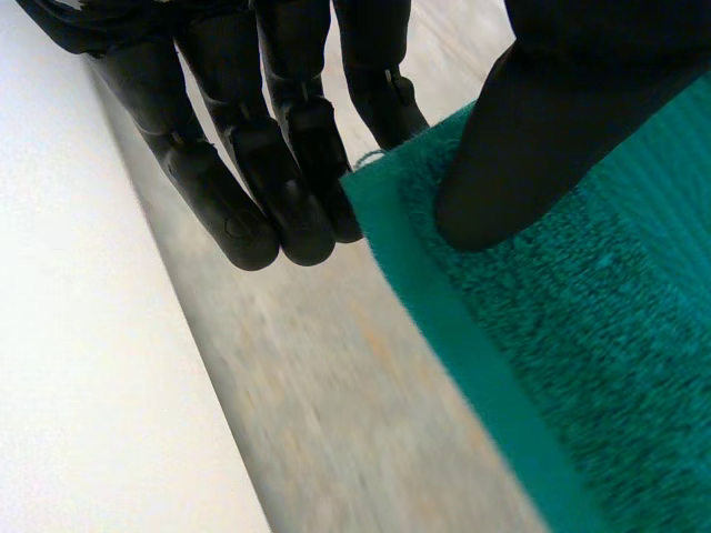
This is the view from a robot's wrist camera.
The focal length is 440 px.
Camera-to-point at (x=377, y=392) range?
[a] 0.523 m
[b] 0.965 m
a
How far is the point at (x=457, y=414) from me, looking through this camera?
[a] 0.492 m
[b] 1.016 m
a
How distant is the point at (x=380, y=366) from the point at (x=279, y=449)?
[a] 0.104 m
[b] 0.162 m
b
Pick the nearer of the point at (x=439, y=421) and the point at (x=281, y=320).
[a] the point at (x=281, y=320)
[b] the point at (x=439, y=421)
b
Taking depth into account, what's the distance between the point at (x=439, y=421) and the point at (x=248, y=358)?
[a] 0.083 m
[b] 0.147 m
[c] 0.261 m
c
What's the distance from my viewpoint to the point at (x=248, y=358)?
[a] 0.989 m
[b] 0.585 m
b
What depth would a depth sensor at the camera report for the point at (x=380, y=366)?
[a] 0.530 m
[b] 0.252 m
a
